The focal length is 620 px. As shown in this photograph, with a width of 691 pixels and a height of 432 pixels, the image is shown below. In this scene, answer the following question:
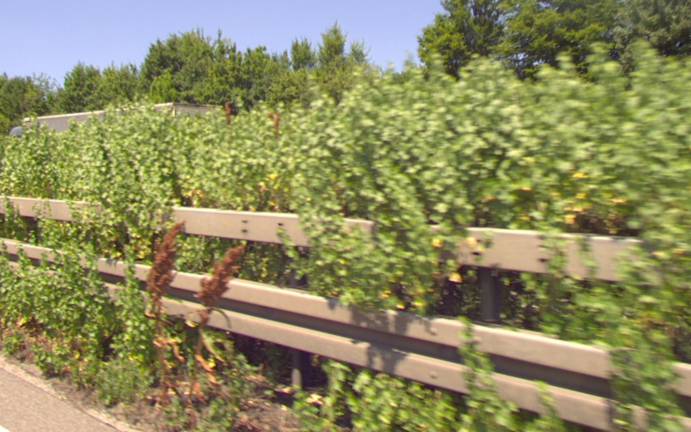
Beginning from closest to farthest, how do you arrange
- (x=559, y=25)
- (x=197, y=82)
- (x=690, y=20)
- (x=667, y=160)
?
(x=667, y=160)
(x=690, y=20)
(x=559, y=25)
(x=197, y=82)

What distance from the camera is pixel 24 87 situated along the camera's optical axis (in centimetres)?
6726

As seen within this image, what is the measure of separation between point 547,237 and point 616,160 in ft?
1.40

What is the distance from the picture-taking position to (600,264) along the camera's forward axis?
8.39ft

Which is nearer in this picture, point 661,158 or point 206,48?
point 661,158

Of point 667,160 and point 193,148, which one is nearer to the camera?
point 667,160

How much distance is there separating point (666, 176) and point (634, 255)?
0.37 m

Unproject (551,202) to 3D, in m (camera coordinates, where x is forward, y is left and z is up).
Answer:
(2.86, -0.94, 0.06)

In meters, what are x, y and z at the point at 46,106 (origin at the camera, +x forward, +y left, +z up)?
(59.73, 29.76, 10.51)

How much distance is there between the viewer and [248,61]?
40491 millimetres

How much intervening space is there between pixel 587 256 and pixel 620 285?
17cm

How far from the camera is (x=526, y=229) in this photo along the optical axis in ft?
9.22

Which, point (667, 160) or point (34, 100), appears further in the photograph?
point (34, 100)

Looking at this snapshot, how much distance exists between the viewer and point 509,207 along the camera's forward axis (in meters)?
3.01

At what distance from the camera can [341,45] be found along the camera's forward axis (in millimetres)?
37180

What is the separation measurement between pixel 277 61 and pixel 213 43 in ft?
26.5

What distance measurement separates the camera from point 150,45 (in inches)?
1798

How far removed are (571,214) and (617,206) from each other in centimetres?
21

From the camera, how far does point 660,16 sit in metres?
22.9

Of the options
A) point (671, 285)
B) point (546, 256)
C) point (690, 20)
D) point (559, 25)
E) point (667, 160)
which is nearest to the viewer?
point (671, 285)

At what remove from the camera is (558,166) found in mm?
2802

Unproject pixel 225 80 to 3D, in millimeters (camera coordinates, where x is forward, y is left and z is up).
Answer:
(39956, 7934, 8680)

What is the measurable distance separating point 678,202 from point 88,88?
5677 cm
